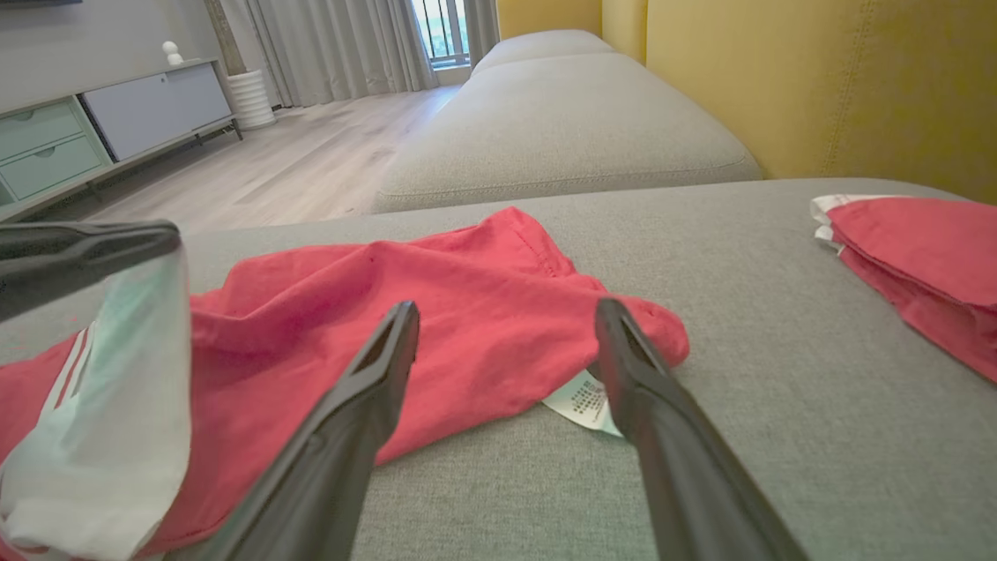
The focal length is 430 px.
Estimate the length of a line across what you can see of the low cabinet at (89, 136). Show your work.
Actual size ~ 37.0 cm
Edges: (78, 92), (101, 179)
Size in the image = sqrt((101 - 78)**2 + (179 - 92)**2) = 90 px
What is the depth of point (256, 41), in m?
3.333
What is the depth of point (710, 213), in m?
0.339
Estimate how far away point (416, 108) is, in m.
2.878
